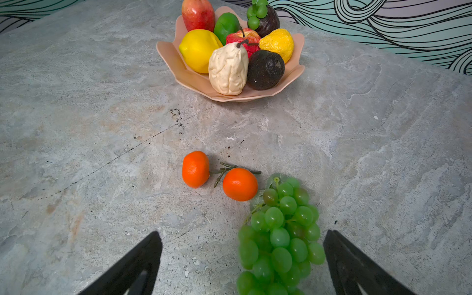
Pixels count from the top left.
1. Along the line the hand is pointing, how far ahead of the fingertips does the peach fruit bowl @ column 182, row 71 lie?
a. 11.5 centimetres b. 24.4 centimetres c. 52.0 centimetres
b. 24.4 centimetres
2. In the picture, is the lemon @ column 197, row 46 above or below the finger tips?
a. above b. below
a. above
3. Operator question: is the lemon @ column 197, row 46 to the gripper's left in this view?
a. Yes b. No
a. Yes
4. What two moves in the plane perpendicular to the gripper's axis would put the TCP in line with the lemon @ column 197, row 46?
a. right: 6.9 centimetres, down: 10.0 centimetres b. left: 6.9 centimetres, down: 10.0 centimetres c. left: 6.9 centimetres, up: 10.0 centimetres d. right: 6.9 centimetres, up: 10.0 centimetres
c. left: 6.9 centimetres, up: 10.0 centimetres
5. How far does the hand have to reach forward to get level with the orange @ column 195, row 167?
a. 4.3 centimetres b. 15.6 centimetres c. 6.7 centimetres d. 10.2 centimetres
d. 10.2 centimetres
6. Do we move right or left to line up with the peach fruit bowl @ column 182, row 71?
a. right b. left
b. left
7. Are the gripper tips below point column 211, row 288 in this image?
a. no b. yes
a. no
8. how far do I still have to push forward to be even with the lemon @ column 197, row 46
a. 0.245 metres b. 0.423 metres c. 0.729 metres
a. 0.245 metres
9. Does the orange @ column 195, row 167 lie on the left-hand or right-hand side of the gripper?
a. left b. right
a. left
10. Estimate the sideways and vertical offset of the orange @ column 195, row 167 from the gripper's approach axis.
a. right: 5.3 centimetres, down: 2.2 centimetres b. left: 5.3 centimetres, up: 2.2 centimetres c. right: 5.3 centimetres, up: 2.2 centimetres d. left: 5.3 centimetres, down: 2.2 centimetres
d. left: 5.3 centimetres, down: 2.2 centimetres
